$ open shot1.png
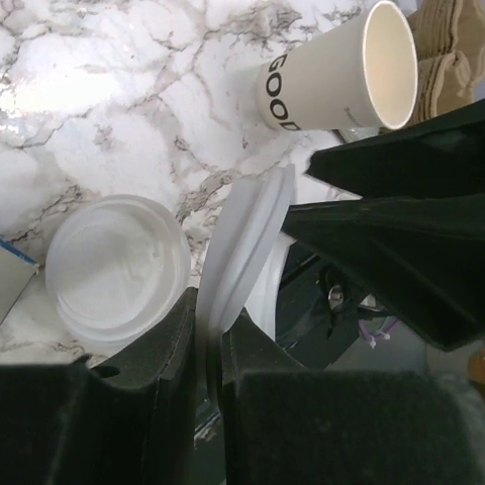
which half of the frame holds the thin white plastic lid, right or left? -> left
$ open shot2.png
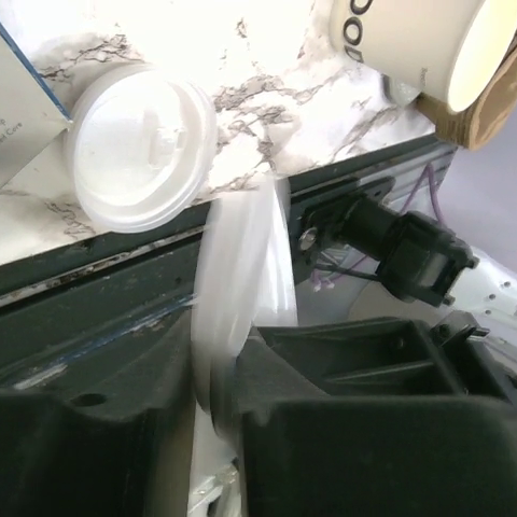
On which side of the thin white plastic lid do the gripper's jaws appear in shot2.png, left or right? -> right
